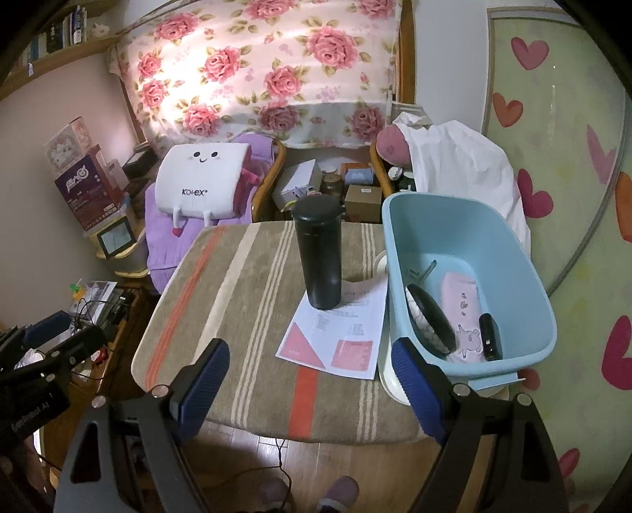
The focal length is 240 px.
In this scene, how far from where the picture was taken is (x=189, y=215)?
81.0 centimetres

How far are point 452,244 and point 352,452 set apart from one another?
86.8 cm

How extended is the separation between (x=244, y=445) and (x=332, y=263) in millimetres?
952

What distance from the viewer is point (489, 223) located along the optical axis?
1.253 ft

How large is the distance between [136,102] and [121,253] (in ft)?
2.747

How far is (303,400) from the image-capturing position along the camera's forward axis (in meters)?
0.340

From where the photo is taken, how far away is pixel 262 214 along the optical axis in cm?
83.7

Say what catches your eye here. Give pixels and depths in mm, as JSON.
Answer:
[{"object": "table", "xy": [237, 308], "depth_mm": 465}, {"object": "paper sheet", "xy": [336, 336], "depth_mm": 408}]

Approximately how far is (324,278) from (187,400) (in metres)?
0.325

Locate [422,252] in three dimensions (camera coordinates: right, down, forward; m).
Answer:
(0.244, -0.046, 0.496)

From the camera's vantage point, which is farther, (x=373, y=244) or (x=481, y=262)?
(x=373, y=244)

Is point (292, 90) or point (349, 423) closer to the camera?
point (349, 423)

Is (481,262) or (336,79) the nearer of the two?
(481,262)

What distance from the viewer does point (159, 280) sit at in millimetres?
856

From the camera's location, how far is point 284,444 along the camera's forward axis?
834mm

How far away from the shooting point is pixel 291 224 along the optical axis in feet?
2.043

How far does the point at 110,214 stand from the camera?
755 mm

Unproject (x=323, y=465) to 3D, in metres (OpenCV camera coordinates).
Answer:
(0.048, 0.779, 0.758)
